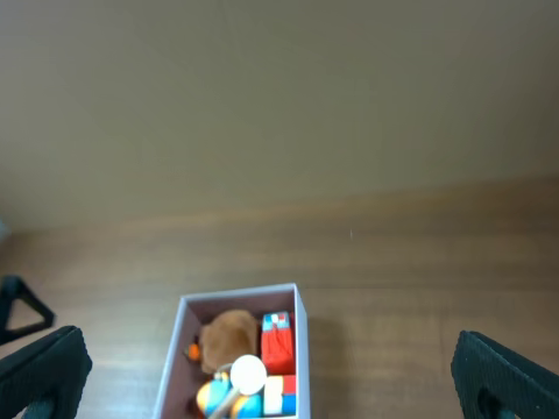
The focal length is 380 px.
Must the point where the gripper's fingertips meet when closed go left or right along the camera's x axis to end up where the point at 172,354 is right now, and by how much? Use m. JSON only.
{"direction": "left", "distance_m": 0.151}

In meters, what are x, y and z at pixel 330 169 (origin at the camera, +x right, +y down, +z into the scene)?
(0.102, -0.082, 0.771)

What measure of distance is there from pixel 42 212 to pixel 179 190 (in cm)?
41.7

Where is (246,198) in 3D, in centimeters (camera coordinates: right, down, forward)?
(-7.6, -2.5, 85.4)

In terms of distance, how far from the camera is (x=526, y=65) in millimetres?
586

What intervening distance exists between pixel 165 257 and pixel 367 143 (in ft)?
1.582

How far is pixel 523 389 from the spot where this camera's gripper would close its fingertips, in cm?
5.4

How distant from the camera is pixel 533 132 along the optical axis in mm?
665

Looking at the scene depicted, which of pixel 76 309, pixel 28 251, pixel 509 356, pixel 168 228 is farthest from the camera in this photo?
pixel 28 251

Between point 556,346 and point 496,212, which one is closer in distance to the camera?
point 556,346

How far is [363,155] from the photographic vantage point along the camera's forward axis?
73.7 cm

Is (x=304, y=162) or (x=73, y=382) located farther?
(x=304, y=162)

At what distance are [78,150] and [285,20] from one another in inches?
20.91

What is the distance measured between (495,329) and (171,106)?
0.652m

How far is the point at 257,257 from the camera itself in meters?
0.753

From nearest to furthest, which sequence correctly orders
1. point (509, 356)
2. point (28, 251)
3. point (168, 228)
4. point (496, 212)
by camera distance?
point (509, 356), point (496, 212), point (168, 228), point (28, 251)

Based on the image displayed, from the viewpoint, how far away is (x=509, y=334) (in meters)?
0.537

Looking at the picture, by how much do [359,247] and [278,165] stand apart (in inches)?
9.06

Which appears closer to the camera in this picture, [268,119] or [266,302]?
[266,302]

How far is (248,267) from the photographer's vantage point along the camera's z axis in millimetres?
741

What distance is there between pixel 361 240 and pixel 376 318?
0.166m

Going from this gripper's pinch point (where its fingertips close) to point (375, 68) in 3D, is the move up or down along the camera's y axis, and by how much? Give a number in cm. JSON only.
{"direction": "up", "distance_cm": 26.4}

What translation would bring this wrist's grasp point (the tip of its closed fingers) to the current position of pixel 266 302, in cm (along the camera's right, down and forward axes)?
(-1.9, 11.2, 50.2)

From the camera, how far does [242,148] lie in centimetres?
75.9

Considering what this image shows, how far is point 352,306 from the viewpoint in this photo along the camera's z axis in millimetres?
626

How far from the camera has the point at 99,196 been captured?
0.904 meters

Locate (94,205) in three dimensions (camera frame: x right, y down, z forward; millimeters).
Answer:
(-463, -10, 930)
